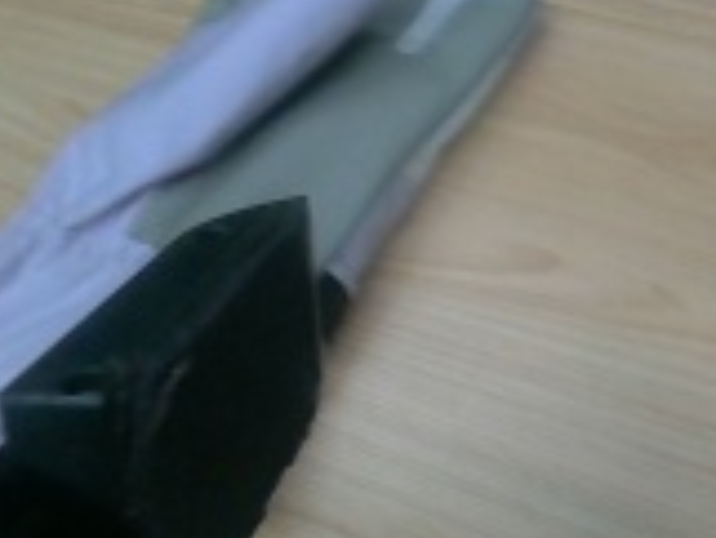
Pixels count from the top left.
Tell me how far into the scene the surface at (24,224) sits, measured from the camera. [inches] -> 11.8 in
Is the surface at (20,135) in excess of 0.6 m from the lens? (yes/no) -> No
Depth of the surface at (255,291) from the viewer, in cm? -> 8.3 cm
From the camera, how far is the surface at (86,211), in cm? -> 29.3 cm
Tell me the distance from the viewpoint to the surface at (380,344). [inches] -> 11.1 in
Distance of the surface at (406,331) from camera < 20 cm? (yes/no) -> No
